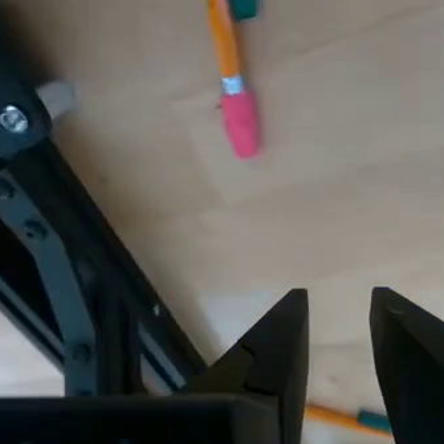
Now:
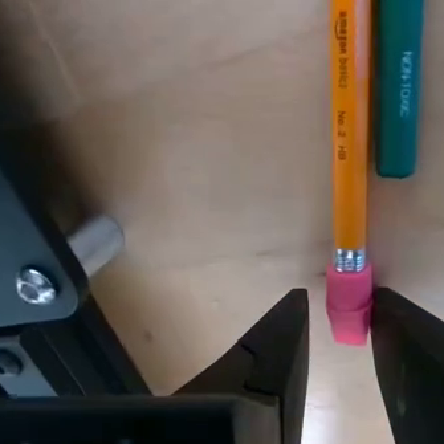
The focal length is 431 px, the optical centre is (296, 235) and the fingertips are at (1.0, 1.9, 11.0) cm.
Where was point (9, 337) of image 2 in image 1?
[0, 168]
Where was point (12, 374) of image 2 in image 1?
[5, 196]
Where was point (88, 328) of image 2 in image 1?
[54, 166]
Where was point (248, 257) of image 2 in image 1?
[166, 101]
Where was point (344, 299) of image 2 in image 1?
[232, 117]
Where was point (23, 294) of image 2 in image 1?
[4, 123]
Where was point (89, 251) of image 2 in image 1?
[50, 99]
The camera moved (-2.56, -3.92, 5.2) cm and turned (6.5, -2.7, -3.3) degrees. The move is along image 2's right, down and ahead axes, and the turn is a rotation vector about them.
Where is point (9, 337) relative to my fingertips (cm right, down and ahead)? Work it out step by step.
In image 1: (0, 168)
Lens distortion: small
With the camera's turn undone = (0, 168) rotated by (-6.5, 2.7, 3.3) degrees = (35, 203)
Disparity in y = 203 - 337 = -134 px
Pixels from centre = 203 - 235 = -32 px
Depth = (focal length * move down - pixels from centre * move ahead) / disparity = (431 * (-3.92) - (-32) * 5.2) / (-134) = (-1689.52 - (-166.4)) / (-134) = -1523.12 / (-134) = 11.4 cm
Right of the camera = (x - centre x) * depth / focal length = (9 - 296) * 11.4 / 431 = -7.6 cm
Down from the camera = (y - centre y) * depth / focal length = (337 - 235) * 11.4 / 431 = 2.7 cm
Offset = (right, down, depth) - fingertips = (-7.6, 2.7, 11.4) - (1.0, 1.9, 11.0) = (-8.6, 0.8, 0.4) cm
Is that point where the fingertips would close? no
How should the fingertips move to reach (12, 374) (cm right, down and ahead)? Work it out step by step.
In image 1: (5, 196)
Lens distortion: small
With the camera's turn undone = (5, 196) rotated by (-6.5, 2.7, 3.3) degrees = (36, 230)
Disparity in y = 230 - 374 = -144 px
Pixels from centre = 230 - 235 = -5 px
Depth = (focal length * move down - pixels from centre * move ahead) / disparity = (431 * (-3.92) - (-5) * 5.2) / (-144) = (-1689.52 - (-26)) / (-144) = -1663.52 / (-144) = 11.6 cm
Right of the camera: about -7.8 cm
Down from the camera: about 3.8 cm
Offset = (right, down, depth) - fingertips = (-7.8, 3.8, 11.6) - (1.0, 1.9, 11.0) = (-8.8, 1.9, 0.6) cm
Is that point where the fingertips would close? no
